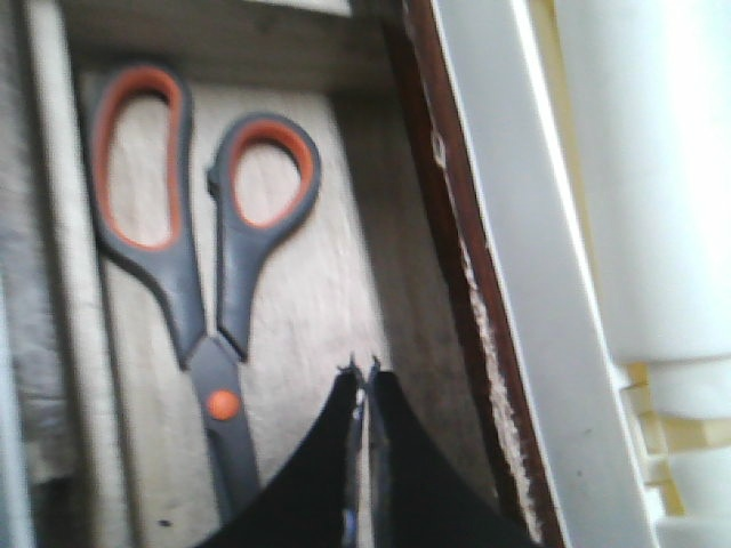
**Question:** is the scissors at (x=191, y=268) behind the open drawer at (x=448, y=246) depth-wise
**Answer:** Yes

**Question:** Quick check: how far is the scissors at (x=191, y=268) from the open drawer at (x=448, y=246)?
**Answer:** 3.5 inches

**Question:** I want to know how far the surface at (x=665, y=26) is from the camera.
**Answer:** 4.5 inches

**Question:** Quick one: depth of the surface at (x=218, y=426)?
**Answer:** 7.2 inches

**Question:** How far from the camera would you say the surface at (x=106, y=104) is?
**Answer:** 7.3 inches

**Question:** Find the depth of the surface at (x=82, y=235).
**Answer:** 5.6 inches

